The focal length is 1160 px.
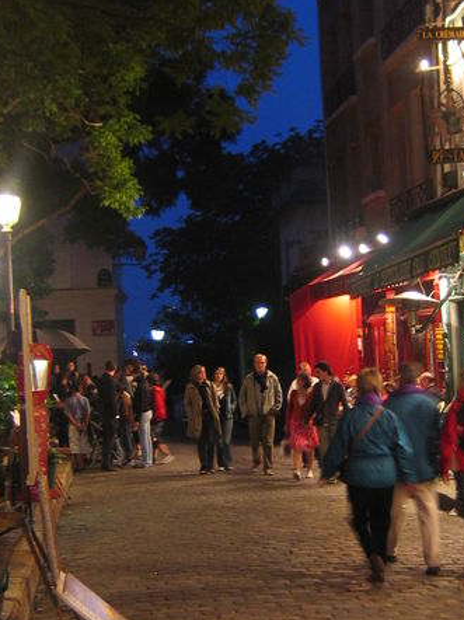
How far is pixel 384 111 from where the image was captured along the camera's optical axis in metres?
24.8

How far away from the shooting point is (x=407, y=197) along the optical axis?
22626mm

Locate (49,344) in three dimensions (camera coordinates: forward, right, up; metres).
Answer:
(28.15, -4.40, -0.83)

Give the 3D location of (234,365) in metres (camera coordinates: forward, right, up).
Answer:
(43.73, 0.11, -2.09)

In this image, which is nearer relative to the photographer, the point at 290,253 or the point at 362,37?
the point at 362,37

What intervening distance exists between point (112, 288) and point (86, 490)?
3234 cm

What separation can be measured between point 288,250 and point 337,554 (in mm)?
29048

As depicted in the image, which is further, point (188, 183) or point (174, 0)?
point (188, 183)

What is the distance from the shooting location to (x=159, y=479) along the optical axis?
19378mm

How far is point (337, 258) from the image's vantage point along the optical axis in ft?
89.8

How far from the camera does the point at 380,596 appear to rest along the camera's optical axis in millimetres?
8592

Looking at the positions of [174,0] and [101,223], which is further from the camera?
[101,223]

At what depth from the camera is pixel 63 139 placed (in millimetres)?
21714

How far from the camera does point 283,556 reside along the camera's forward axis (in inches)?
419

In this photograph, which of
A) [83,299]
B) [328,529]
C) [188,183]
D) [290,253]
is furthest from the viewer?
[83,299]

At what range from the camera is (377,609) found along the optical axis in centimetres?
815

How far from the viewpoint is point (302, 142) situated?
44775mm

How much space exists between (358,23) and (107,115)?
367 inches

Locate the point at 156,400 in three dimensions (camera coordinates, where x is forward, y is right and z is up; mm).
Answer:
(22666, -1476, -1768)

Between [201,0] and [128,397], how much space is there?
941 cm

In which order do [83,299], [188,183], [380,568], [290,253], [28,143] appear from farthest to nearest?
[83,299]
[290,253]
[188,183]
[28,143]
[380,568]

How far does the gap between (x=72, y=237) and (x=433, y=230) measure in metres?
14.7

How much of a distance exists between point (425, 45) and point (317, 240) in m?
16.5
